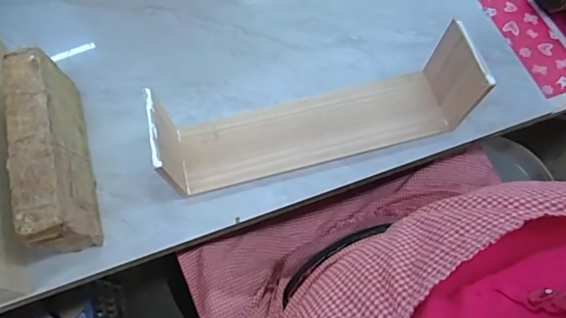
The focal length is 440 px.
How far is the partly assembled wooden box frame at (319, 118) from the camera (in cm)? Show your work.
Edge pixels: (151, 153), (492, 75)
Actual size ≈ 39.4 cm
Size in pixels = sqrt((492 - 151)^2 + (153 - 75)^2) = 350 px
Depth = focal length * actual size / size in pixels = 440 * 39.4 / 350 = 49.5 cm
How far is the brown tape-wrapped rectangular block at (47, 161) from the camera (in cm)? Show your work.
Edge pixels: (32, 48), (60, 251)
Actual size ≈ 22.3 cm
Size in pixels = sqrt((60 - 32)^2 + (251 - 48)^2) = 205 px
Depth = focal length * actual size / size in pixels = 440 * 22.3 / 205 = 47.9 cm
